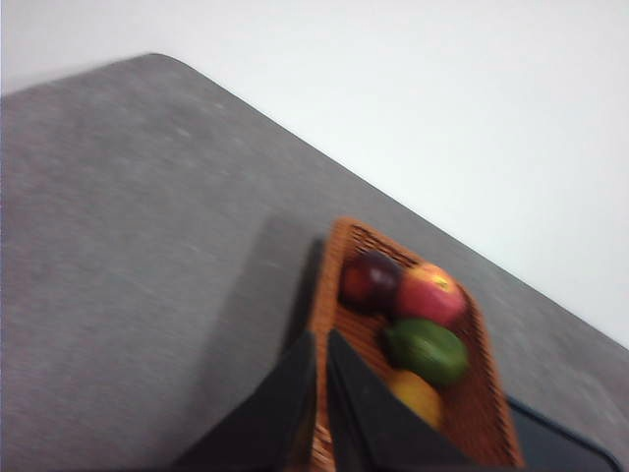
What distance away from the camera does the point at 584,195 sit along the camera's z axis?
774 millimetres

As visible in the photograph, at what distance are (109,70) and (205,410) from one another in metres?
0.46

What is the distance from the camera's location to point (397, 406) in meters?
0.08

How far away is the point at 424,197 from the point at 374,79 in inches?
8.84

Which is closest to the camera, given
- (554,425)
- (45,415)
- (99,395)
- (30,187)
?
(45,415)

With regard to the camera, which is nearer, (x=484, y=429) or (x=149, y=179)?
(x=484, y=429)

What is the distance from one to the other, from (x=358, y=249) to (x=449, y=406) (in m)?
0.18

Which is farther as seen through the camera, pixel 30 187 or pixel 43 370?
pixel 30 187

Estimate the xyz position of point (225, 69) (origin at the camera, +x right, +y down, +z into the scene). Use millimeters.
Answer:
(-153, -266, 712)

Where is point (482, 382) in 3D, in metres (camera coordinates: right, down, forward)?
(0.147, 0.134, 0.413)

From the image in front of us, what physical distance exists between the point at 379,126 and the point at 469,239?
278 mm

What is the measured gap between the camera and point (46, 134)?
0.41 m

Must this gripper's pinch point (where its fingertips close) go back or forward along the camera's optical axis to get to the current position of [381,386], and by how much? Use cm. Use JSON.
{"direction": "back", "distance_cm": 3.2}

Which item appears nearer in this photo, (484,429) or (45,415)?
(45,415)

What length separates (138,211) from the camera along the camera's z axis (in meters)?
0.40

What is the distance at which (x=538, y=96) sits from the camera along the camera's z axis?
2.285 ft

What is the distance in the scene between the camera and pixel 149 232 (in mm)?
393

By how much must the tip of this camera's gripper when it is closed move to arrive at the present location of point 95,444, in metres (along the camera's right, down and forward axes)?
(-0.127, 0.086, 0.126)

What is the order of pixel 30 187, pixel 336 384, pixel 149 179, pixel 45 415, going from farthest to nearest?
pixel 149 179
pixel 30 187
pixel 45 415
pixel 336 384

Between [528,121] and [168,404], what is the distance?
2.203 ft

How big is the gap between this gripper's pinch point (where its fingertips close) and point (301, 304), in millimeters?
315

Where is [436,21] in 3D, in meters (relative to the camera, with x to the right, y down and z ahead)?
(0.167, -0.314, 0.654)

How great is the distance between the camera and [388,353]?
0.43m

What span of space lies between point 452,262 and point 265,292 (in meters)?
0.41

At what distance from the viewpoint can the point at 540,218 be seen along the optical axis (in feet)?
2.63

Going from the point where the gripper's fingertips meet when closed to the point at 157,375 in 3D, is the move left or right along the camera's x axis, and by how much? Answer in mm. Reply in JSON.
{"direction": "left", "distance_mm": 111}

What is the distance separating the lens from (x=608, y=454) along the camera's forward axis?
546mm
